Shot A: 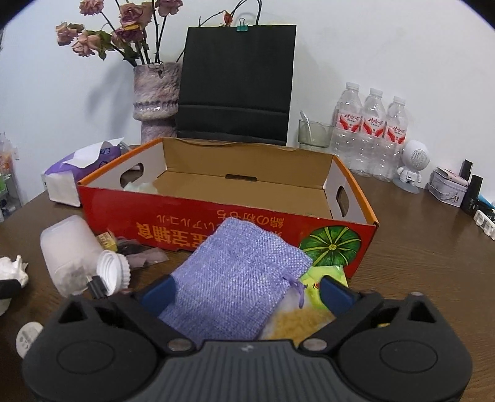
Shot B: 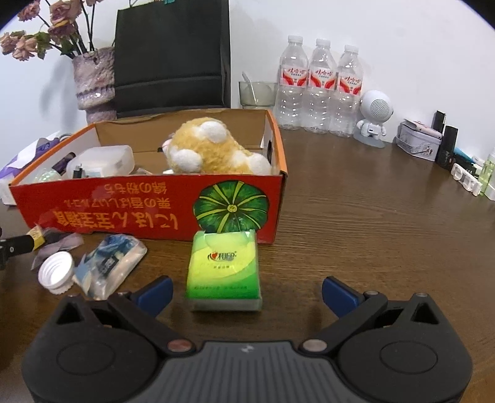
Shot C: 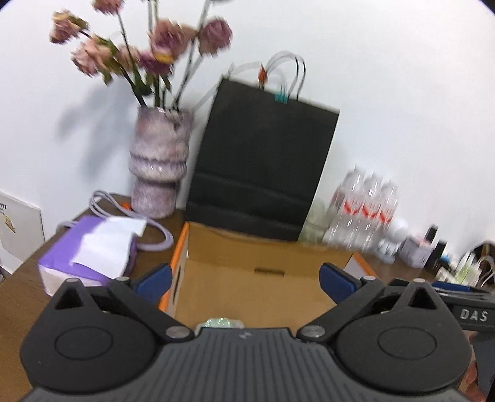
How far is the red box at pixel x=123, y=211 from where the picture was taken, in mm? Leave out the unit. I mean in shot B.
182
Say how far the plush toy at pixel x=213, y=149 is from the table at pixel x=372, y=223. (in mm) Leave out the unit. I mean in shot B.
188
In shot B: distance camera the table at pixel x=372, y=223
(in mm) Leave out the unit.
236
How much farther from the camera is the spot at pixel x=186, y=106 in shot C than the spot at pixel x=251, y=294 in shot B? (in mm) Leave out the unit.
365
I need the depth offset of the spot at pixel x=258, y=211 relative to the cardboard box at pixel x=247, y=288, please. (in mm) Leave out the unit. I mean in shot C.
120
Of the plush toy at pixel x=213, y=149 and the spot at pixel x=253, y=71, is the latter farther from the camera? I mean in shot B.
yes
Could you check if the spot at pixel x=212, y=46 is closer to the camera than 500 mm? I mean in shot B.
yes
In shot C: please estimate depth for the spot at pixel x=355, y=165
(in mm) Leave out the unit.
574
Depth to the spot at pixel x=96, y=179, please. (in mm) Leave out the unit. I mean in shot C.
568
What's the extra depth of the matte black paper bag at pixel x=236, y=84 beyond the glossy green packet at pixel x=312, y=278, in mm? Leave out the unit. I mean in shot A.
228
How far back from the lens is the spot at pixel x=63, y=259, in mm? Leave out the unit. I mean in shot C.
206
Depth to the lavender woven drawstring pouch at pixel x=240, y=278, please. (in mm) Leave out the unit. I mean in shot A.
149
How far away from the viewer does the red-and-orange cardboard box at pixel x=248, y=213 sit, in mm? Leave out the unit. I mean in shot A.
199
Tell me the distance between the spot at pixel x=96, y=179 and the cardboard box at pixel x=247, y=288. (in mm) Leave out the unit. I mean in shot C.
530
